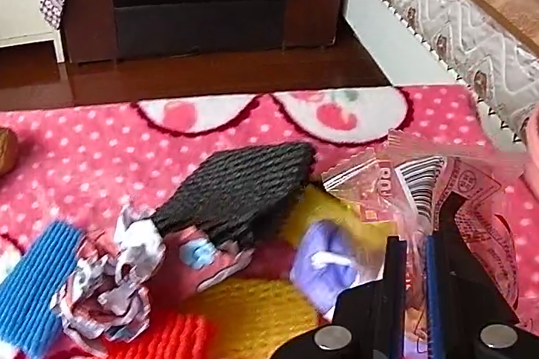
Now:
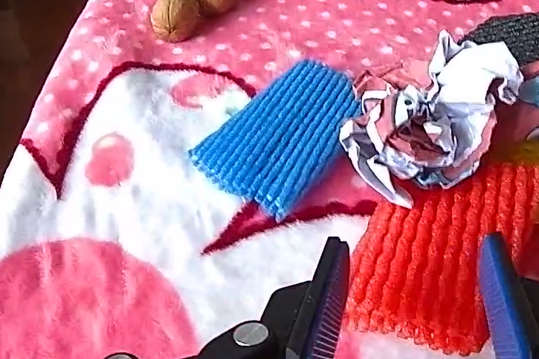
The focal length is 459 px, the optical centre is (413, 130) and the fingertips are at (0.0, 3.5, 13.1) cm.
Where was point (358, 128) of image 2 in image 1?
[58, 300]
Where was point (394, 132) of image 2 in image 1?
[75, 305]
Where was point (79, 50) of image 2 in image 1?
out of view
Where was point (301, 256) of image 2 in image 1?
out of view
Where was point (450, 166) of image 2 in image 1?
[131, 323]
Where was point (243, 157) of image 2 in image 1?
[10, 314]
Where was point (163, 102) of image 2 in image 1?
out of view
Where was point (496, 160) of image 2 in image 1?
[171, 312]
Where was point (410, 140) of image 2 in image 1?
[89, 310]
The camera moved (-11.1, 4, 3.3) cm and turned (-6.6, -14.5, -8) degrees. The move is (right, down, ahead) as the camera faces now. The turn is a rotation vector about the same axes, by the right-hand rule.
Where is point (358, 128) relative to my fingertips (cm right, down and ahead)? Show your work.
In image 1: (58, 300)
Lens distortion: too large to triangulate
Depth ≈ 17.1 cm
Right of the camera = (x − centre x) × depth ÷ focal length = (358 − 413) × 17.1 ÷ 459 = -2.0 cm
Down from the camera = (y − centre y) × depth ÷ focal length = (128 − 130) × 17.1 ÷ 459 = -0.1 cm
Offset = (right, down, depth) − fingertips = (-2.0, -0.1, 17.1) − (0.0, 3.5, 13.1) = (-2.0, -3.6, 4.0) cm
Between the fingers? no
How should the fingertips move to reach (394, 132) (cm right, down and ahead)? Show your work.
In image 1: (75, 305)
Lens distortion: too large to triangulate
Depth ≈ 16.4 cm
Right of the camera = (x − centre x) × depth ÷ focal length = (394 − 413) × 16.4 ÷ 459 = -0.7 cm
Down from the camera = (y − centre y) × depth ÷ focal length = (132 − 130) × 16.4 ÷ 459 = 0.1 cm
Offset = (right, down, depth) − fingertips = (-0.7, 0.1, 16.4) − (0.0, 3.5, 13.1) = (-0.7, -3.4, 3.3) cm
Between the fingers? no
